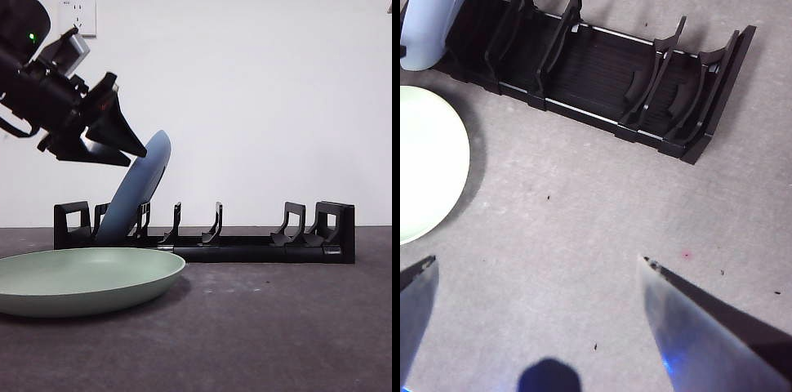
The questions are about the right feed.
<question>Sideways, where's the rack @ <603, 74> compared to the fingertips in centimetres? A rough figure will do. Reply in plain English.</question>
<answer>Looks like 7 cm to the right.</answer>
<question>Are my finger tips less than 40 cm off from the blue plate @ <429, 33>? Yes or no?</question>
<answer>yes</answer>
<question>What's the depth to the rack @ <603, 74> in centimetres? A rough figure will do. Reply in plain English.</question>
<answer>It's roughly 43 cm from the lens.</answer>
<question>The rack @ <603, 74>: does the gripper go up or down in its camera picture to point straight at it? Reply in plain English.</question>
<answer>The gripper should go up.</answer>
